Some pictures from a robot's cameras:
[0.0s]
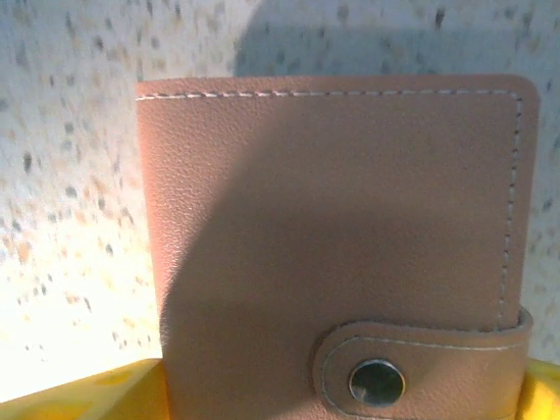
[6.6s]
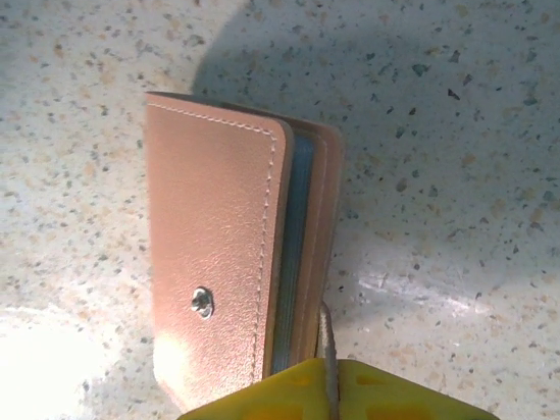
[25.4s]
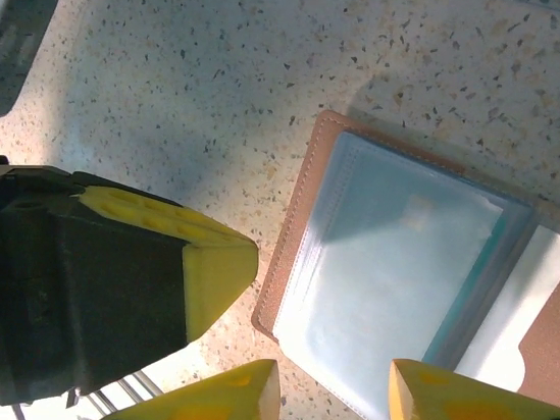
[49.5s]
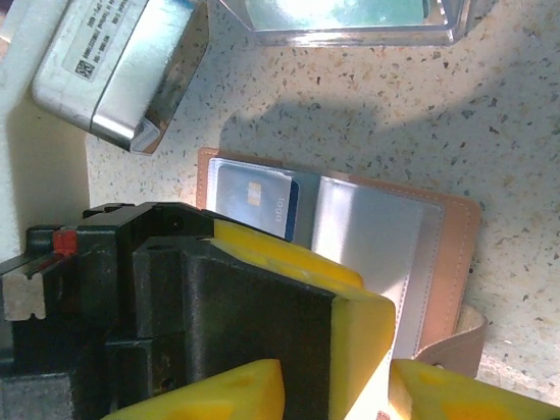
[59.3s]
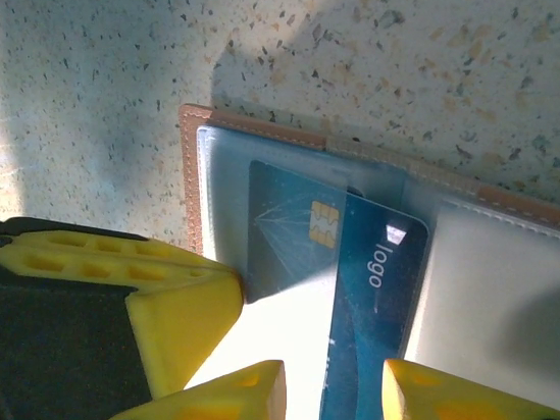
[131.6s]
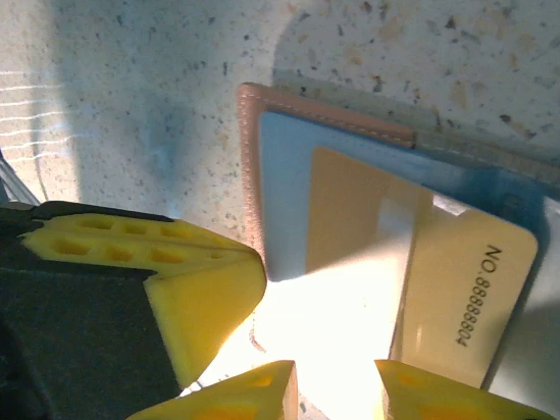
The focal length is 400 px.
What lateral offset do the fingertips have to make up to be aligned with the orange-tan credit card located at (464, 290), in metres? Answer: The left-right offset of the orange-tan credit card located at (464, 290) with respect to the end effector is 0.026 m right.
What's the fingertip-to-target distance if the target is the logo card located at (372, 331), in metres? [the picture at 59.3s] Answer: The Euclidean distance from the gripper fingertips to the logo card located at (372, 331) is 0.016 m.
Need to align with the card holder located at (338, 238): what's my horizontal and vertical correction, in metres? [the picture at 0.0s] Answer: Depth aside, aligning with the card holder located at (338, 238) needs a move of 0.000 m right and 0.040 m up.
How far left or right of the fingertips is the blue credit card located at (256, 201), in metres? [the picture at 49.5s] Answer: The left-right offset of the blue credit card located at (256, 201) with respect to the end effector is 0.037 m left.
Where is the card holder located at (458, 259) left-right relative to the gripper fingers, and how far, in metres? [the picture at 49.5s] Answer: The left-right offset of the card holder located at (458, 259) with respect to the end effector is 0.050 m right.
